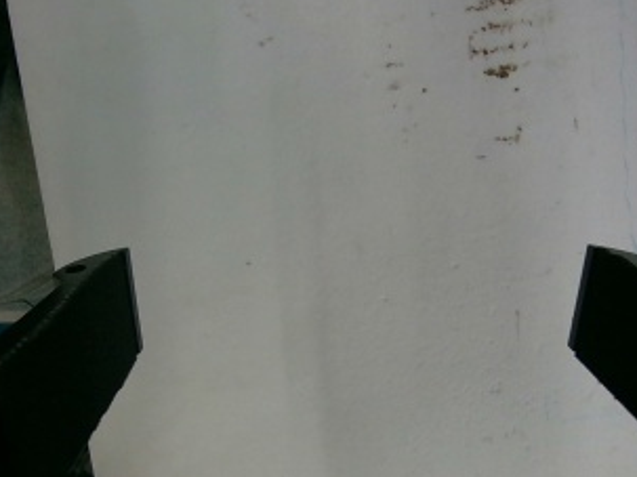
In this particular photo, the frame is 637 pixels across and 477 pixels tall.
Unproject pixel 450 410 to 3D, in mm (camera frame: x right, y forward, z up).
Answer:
(71, 248, -93)

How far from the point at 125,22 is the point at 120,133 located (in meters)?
0.054

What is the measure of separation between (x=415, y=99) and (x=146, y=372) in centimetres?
19.9

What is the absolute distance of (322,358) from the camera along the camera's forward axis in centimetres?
24.2

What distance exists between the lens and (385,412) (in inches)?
9.70

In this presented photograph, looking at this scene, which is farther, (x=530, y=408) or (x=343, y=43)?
(x=530, y=408)

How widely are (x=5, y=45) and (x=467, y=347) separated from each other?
1.248 feet

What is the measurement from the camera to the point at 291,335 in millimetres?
240

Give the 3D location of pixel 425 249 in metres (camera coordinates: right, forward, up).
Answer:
(0.055, 0.238, -0.005)

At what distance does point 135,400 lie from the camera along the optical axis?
0.240 meters

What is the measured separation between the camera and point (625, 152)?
0.238 meters

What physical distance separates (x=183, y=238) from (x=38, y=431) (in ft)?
0.573

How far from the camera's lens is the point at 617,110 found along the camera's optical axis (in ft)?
0.772

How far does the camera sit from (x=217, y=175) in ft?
0.754

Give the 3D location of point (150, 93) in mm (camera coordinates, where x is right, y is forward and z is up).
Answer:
(-84, 224, 73)

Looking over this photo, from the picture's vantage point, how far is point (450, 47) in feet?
0.748

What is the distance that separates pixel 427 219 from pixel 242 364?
123 mm

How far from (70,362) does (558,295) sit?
0.239m

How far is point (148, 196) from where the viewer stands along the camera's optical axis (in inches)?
9.04
